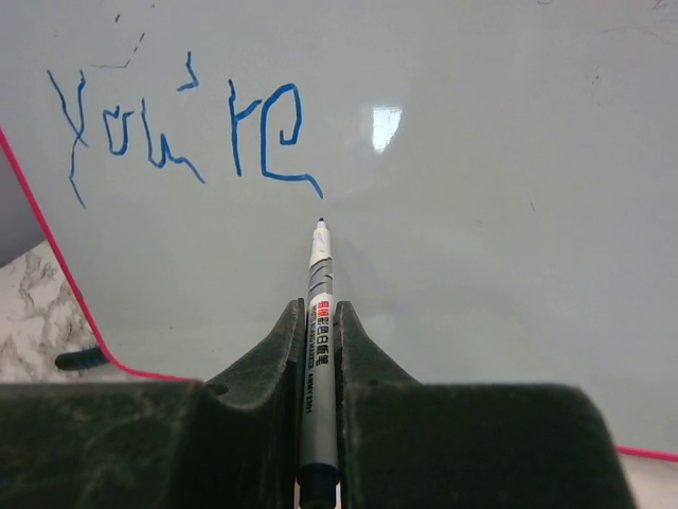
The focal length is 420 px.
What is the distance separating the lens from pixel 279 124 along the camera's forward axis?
199mm

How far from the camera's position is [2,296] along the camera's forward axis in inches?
17.38

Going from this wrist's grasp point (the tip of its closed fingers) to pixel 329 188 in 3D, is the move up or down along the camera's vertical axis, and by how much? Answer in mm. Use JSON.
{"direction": "up", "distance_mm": 54}

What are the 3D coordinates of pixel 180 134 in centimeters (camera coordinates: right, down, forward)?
(-8.5, -6.5, 21.6)

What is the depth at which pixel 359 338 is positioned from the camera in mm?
108

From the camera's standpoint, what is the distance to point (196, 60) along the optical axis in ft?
0.640

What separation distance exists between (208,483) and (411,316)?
0.195m

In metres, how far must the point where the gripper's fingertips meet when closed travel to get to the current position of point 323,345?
0.030

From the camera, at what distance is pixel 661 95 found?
0.152 metres

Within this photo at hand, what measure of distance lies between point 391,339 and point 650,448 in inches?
6.27

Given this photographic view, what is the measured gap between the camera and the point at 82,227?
0.268 meters

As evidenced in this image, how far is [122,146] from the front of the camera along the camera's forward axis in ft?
0.754

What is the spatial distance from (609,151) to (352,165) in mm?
108

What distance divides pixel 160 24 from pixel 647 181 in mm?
224

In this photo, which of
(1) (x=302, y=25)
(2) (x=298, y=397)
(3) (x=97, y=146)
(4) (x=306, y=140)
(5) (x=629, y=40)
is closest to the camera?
(2) (x=298, y=397)

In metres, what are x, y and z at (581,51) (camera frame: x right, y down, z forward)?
(0.089, -0.077, 0.153)

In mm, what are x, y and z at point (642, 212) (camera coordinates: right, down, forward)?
(126, -19, 172)

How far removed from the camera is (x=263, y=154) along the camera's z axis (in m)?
0.208

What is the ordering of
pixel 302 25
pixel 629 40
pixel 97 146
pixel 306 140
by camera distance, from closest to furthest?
pixel 629 40
pixel 302 25
pixel 306 140
pixel 97 146

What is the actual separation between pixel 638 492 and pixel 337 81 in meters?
0.290

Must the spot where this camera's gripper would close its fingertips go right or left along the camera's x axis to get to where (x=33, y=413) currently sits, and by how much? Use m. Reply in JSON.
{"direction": "left", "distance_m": 0.019}

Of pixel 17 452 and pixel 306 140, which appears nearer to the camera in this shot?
pixel 17 452

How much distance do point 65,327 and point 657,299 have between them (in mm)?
469

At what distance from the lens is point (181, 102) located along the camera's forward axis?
0.207 metres

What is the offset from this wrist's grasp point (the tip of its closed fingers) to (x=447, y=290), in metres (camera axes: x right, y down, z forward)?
(0.061, -0.003, 0.067)

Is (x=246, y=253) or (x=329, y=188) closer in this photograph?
(x=329, y=188)

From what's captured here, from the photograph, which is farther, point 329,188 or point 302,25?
point 329,188
